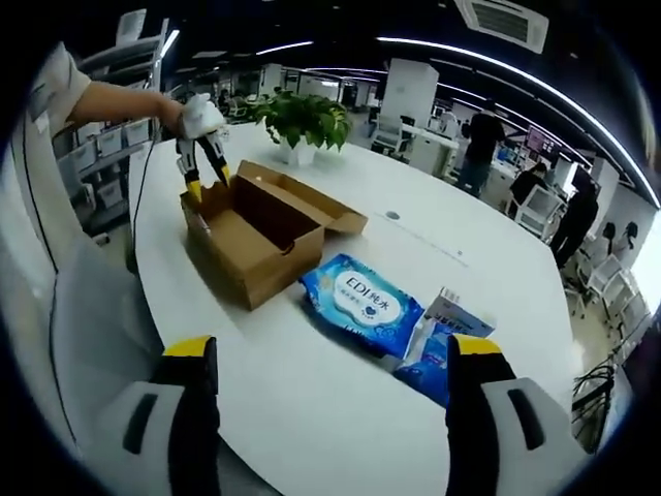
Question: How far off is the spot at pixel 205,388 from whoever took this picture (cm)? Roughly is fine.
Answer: 6 cm

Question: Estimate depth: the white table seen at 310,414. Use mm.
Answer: 200 mm

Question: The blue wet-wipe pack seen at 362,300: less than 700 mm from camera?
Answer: yes

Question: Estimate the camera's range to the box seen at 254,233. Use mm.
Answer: 449 mm

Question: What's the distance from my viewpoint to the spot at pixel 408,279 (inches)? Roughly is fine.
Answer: 16 in

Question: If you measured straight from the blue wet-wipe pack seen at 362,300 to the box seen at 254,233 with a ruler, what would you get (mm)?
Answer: 274 mm

